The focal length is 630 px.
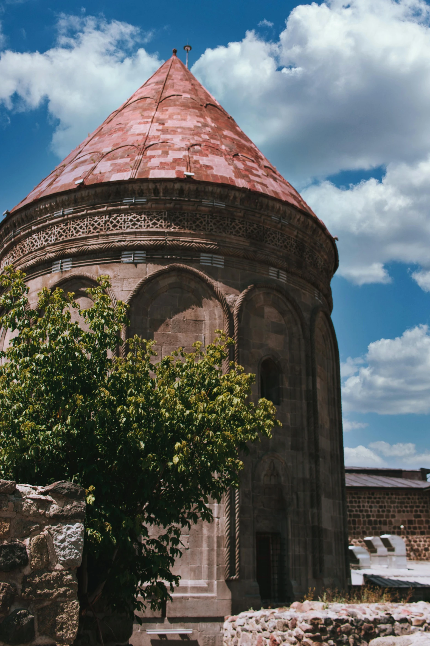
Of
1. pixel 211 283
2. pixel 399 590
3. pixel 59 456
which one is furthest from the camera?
pixel 399 590

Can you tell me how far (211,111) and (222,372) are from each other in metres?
8.19

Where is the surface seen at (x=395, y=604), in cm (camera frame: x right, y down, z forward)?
(292, 455, 1015)

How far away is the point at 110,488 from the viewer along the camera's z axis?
765 centimetres

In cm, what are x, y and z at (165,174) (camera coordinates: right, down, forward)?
(-110, -330, 1391)

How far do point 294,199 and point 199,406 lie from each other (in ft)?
29.4

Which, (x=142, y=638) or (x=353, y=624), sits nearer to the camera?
(x=353, y=624)

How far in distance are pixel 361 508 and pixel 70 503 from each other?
2262cm

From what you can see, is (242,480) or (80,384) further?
(242,480)

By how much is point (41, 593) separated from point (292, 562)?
8.47 meters

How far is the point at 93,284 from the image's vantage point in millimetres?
13648

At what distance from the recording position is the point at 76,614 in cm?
542

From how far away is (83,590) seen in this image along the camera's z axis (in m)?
7.45

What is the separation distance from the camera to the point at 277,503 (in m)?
13.1

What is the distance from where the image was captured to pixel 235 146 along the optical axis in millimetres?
16172

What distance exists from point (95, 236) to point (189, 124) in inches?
170

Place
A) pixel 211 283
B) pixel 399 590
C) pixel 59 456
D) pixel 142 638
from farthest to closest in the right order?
pixel 399 590, pixel 211 283, pixel 142 638, pixel 59 456

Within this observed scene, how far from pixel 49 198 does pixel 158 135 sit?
3.11m

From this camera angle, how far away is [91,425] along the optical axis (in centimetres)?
761

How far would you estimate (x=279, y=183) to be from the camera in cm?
1584

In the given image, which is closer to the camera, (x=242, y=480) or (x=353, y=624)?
(x=353, y=624)

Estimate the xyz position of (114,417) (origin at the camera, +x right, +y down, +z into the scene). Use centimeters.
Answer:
(-130, 121, 805)

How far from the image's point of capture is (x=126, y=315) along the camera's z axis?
13016 millimetres
